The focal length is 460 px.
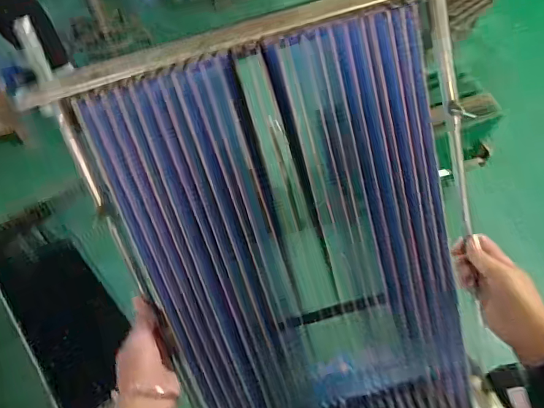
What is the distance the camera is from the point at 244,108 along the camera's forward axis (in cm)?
42.9

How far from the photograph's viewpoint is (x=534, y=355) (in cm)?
47.2

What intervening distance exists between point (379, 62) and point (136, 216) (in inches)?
10.80

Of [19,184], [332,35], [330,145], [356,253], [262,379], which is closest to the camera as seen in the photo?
[332,35]

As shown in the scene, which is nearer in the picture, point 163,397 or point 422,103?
point 422,103

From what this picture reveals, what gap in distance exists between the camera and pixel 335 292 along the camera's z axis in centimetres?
51.1

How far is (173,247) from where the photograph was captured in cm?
47.7

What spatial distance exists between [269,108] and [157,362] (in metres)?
0.290

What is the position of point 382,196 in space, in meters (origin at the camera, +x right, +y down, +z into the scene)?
(0.114, -0.009, 0.470)

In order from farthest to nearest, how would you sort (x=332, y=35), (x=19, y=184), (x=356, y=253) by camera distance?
(x=19, y=184)
(x=356, y=253)
(x=332, y=35)

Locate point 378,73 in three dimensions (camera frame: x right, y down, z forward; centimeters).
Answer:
(10.0, -12.2, 41.8)

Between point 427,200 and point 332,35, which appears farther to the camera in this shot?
point 427,200

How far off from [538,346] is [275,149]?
33.2 centimetres

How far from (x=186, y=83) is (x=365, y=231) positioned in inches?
9.32

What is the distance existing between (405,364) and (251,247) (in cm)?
23.6

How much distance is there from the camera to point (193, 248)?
0.478m

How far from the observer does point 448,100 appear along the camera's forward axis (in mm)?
465

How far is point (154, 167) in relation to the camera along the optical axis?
0.440 meters

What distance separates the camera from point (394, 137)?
441 mm

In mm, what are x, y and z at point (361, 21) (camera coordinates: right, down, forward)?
(79, -161, 393)

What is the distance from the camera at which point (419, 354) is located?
0.547 metres

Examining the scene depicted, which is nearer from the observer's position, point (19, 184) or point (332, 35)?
point (332, 35)

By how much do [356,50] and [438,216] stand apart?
0.194 metres
